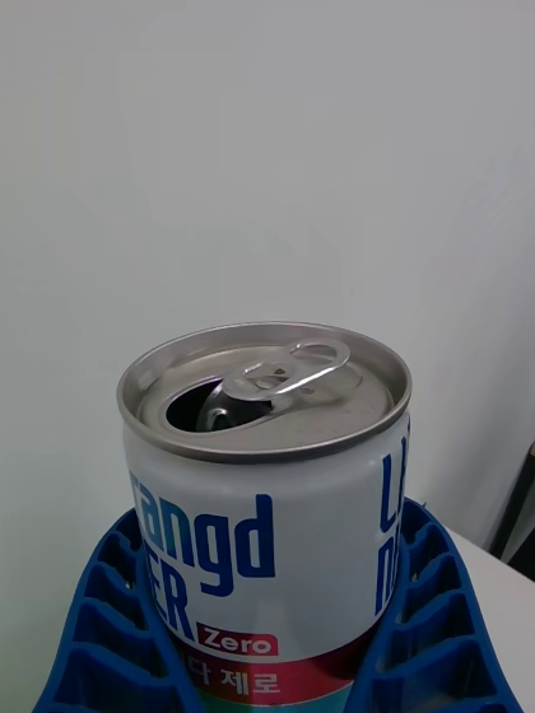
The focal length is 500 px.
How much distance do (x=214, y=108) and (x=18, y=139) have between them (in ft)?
0.324

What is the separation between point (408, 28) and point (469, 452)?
26.65 inches

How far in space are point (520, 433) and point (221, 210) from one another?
3.275 feet

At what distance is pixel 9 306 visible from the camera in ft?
0.718

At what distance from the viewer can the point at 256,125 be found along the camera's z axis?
273 mm

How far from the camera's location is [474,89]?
1.355 feet

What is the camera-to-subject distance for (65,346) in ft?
0.805

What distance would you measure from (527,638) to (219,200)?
57.1cm

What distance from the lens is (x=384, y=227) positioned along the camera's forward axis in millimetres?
398

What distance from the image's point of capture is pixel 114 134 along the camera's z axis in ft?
0.725

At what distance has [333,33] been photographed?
28.3cm

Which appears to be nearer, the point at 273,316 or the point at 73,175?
the point at 73,175

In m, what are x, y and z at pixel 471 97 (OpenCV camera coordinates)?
(0.175, -0.222, 0.414)

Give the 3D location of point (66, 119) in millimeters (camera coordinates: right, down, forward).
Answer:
(-83, -98, 204)

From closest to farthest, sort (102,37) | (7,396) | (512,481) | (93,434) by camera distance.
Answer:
(102,37) → (7,396) → (93,434) → (512,481)

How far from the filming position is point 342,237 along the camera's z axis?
366mm

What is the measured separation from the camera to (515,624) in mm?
561

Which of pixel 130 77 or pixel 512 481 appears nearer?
pixel 130 77

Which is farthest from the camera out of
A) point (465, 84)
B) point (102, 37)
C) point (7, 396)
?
point (465, 84)

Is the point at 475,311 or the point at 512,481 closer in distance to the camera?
the point at 475,311

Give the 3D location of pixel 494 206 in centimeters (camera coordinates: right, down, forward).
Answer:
(24.9, -16.4, 53.5)

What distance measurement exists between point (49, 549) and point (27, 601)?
0.034m

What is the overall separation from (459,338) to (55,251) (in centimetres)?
50.3
